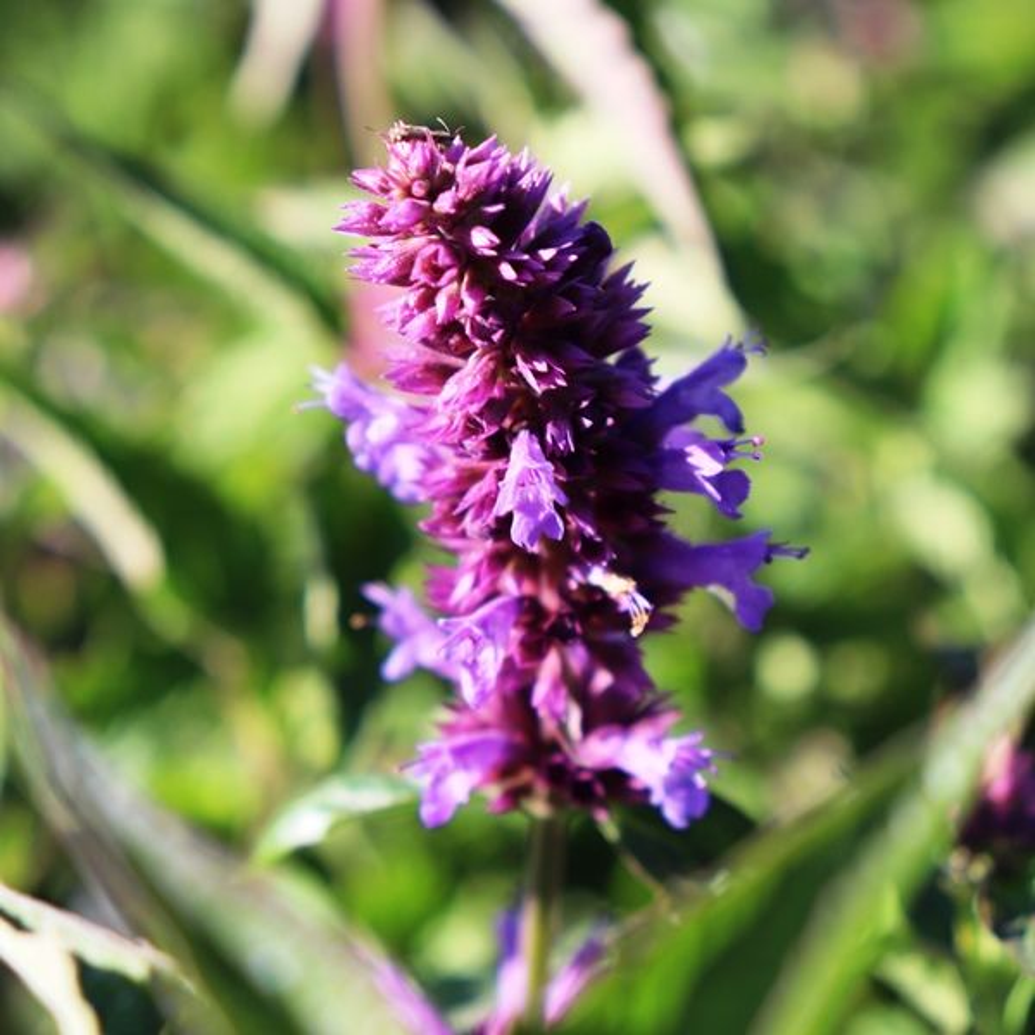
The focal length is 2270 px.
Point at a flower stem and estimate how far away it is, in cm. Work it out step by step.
Pixel: (540, 915)
Edges: (530, 1034), (547, 815)
Size in the image = √((547 - 530)² + (1034 - 815)²) = 220 px
Real size ≈ 1.8 cm
Distance from the camera = focal length · real size / size in the image = 2270 · 1.8 / 220 = 18.6 cm
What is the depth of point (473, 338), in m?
0.165
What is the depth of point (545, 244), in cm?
16.7
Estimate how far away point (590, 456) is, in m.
0.173
